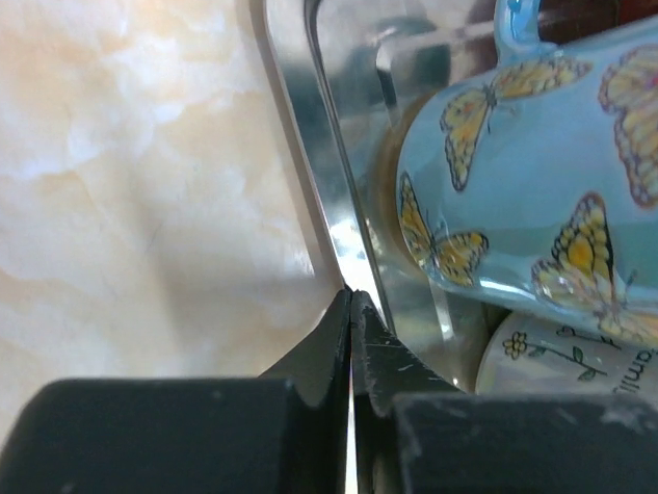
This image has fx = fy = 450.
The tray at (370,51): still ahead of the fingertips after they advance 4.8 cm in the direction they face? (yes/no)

yes

